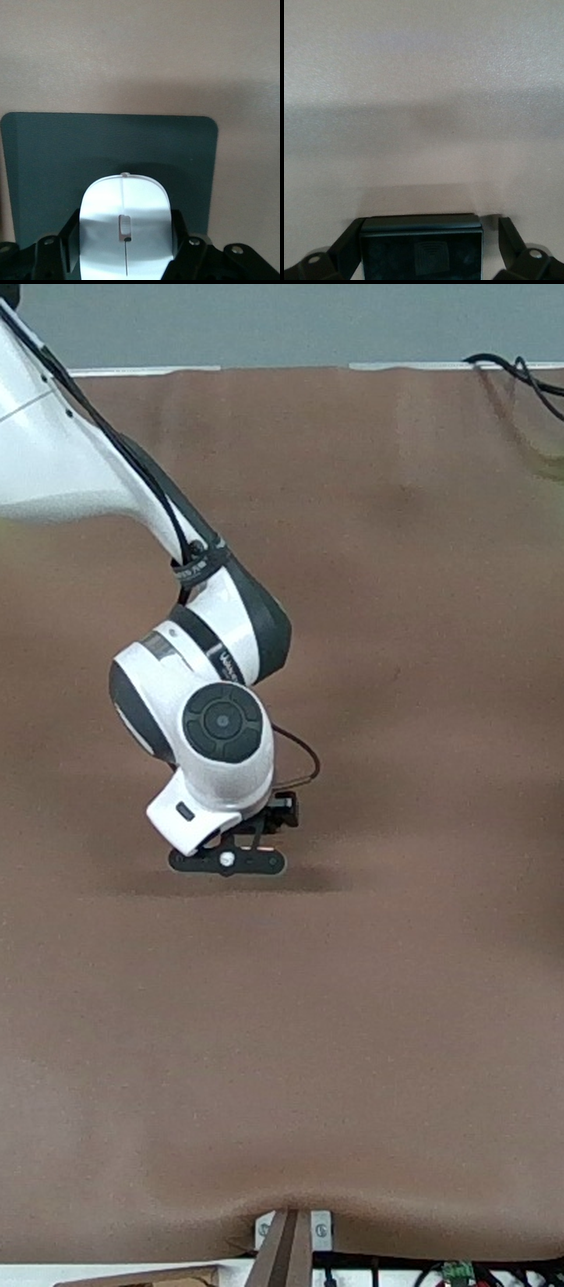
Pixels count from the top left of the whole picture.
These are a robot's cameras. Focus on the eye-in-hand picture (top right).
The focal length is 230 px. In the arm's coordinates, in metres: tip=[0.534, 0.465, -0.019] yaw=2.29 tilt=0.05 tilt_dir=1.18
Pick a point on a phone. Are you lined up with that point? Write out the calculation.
Phone: at (421, 247)
Spot straight below the gripper: (433, 222)
Offset right in the picture ≈ -0.006 m
Offset up in the picture ≈ 0.004 m
Picture right, in the arm's axes = (cos(yaw), sin(yaw)) = (cos(2.29), sin(2.29)) = (-0.659, 0.752)
Picture up, in the arm's axes = (-sin(yaw), cos(yaw)) = (-0.752, -0.659)
Move = offset right × picture right + offset up × picture up = -0.006 × (-0.659, 0.752) + 0.004 × (-0.752, -0.659) = (0.001, -0.007) m
New position = tip + move = (0.534, 0.465) + (0.001, -0.007) = (0.535, 0.458) m
Distance to move = √(0.001² + (-0.007)²) = 0.007 m
Lined up (within 0.02 m)? 0.007 < 0.02, so yes
